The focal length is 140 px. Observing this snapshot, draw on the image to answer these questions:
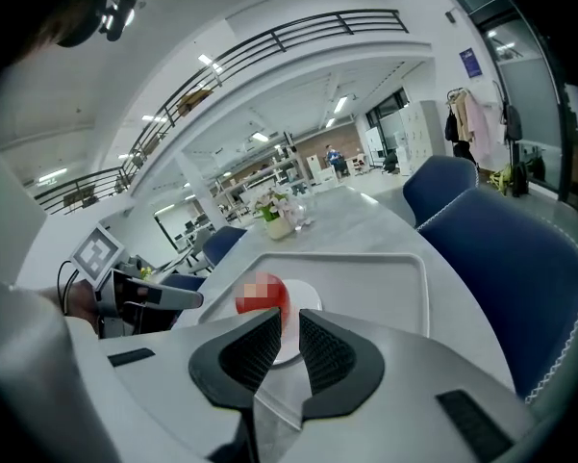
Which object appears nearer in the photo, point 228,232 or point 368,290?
point 368,290

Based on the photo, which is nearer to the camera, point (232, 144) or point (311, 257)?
point (311, 257)

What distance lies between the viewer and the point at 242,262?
0.49 m

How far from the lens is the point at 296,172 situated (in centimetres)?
277.1

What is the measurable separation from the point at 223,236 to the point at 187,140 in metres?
2.74

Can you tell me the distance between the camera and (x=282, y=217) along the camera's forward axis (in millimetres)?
498

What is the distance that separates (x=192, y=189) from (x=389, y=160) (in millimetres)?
5396

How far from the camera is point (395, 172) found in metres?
3.85

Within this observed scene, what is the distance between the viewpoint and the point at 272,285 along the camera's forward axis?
19.2 cm

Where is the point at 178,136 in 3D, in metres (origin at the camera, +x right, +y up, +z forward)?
(-2.134, 1.882, 2.152)

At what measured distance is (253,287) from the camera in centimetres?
19.0

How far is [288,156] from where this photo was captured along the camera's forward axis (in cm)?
243.7

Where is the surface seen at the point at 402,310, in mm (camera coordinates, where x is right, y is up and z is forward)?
(144, -98, 141)

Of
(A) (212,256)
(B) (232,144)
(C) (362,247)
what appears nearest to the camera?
(C) (362,247)

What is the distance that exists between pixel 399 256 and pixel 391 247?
0.246 feet

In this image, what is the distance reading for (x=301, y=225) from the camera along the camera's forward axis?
56.5cm

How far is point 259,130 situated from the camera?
3.75m

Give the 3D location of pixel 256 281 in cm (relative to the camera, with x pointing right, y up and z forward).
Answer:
(-4.8, -7.3, 20.2)

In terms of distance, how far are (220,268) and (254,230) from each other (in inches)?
12.46

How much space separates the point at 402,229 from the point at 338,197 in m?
0.45

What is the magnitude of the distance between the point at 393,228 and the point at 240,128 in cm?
420.4

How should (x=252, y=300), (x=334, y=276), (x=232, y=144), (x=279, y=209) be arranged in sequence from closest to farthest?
1. (x=252, y=300)
2. (x=334, y=276)
3. (x=279, y=209)
4. (x=232, y=144)

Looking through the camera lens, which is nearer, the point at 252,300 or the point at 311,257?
the point at 252,300
